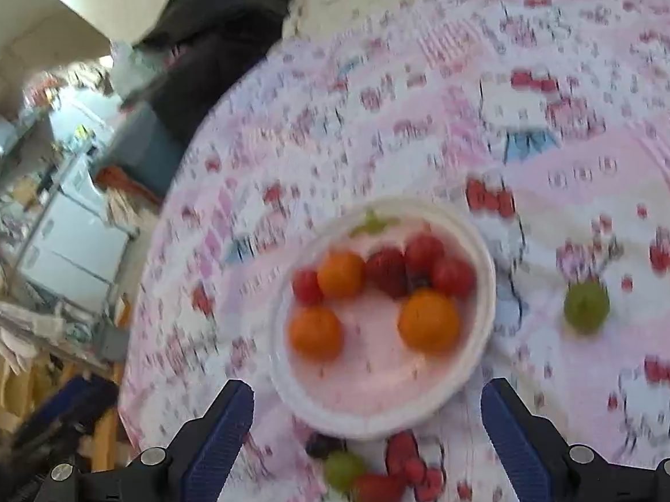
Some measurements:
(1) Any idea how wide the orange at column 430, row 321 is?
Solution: 4.2 cm
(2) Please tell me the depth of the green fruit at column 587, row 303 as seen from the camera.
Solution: 18.1 cm
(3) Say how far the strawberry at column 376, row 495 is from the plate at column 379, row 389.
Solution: 8.4 cm
